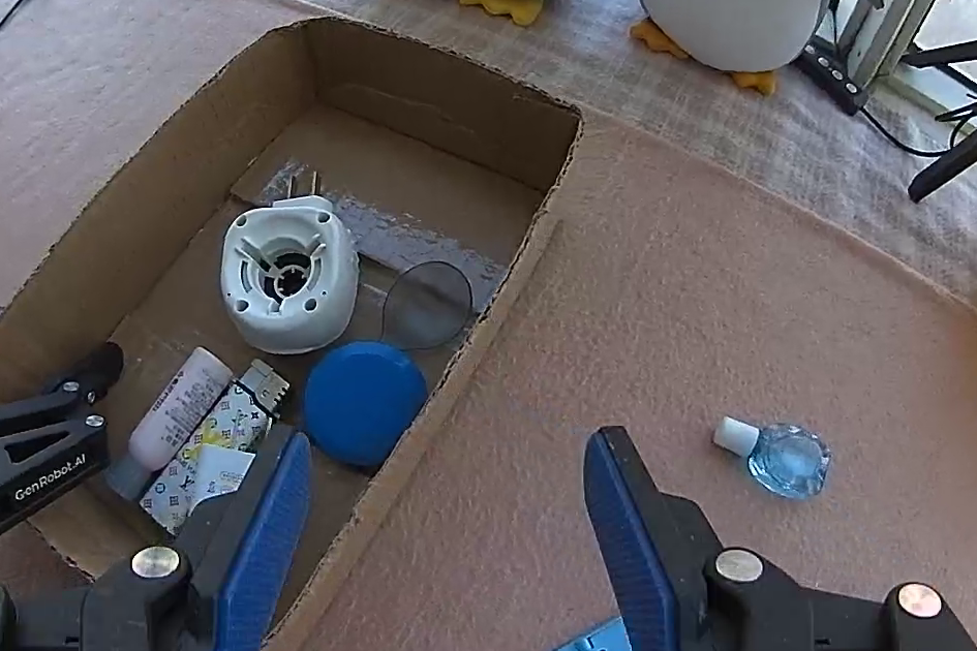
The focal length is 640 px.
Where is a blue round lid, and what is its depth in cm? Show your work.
Position in the image: (365, 390)
Opposite edges: (323, 451), (395, 348)
Span in the image = sqrt((395 - 323)^2 + (451 - 348)^2) = 126 px
Actual span ≈ 4.9 cm
Distance from the camera = focal length * actual span / span in the image = 640 * 4.9 / 126 = 24.9 cm
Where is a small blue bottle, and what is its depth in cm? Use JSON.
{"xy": [790, 460], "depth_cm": 23.7}
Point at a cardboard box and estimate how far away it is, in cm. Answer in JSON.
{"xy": [433, 152], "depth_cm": 33.2}
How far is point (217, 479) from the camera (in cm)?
21.0
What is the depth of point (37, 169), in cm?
33.9
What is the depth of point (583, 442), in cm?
25.8
